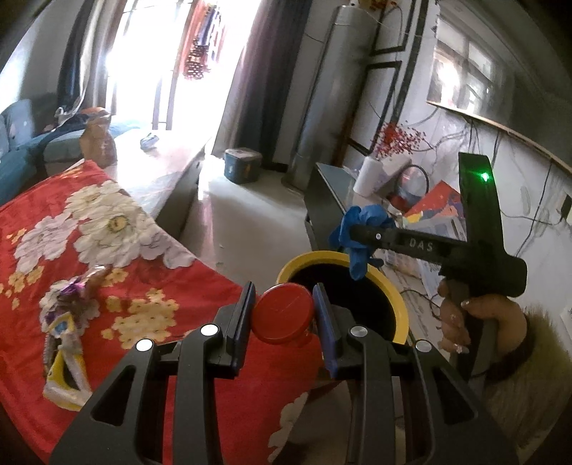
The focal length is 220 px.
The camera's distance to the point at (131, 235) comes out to 0.28 meters.
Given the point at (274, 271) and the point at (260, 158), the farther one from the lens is the point at (260, 158).
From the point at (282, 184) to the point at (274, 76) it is 1.01 meters.
